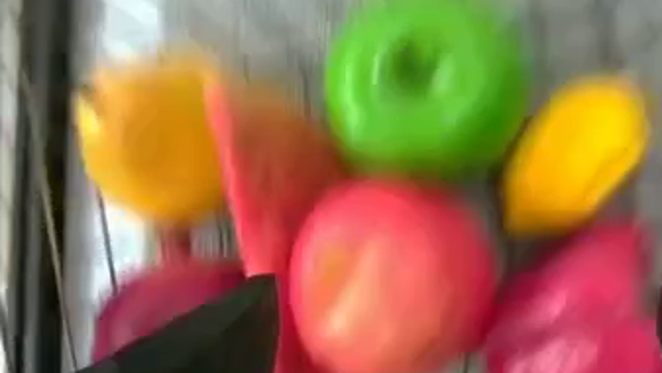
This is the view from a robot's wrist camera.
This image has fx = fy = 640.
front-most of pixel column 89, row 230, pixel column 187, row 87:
Pixel column 187, row 87
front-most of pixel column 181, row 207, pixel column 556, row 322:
Pixel column 556, row 322
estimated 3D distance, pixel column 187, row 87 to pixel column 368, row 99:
78 mm
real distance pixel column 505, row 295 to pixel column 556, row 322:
22 mm
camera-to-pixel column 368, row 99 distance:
216 mm
